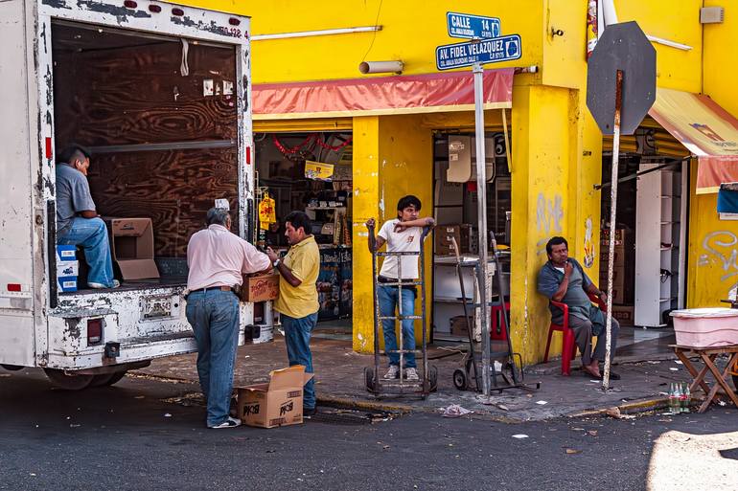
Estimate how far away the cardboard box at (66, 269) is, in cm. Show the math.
Opposite edges: (56, 268), (78, 268)
Real span ≈ 16.1 cm
Apparent span = 78 − 56 = 22 px
Focal length ≈ 1710 px
Depth = focal length × real span ÷ apparent span = 1710 × 16.1 ÷ 22 = 1251.4 cm
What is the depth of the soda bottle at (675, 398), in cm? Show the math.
Opposite edges: (674, 382), (675, 414)
Real span ≈ 26.4 cm
Apparent span = √((675 − 674)² + (414 − 382)²) = 32 px
Depth = focal length × real span ÷ apparent span = 1710 × 26.4 ÷ 32 = 1410.8 cm
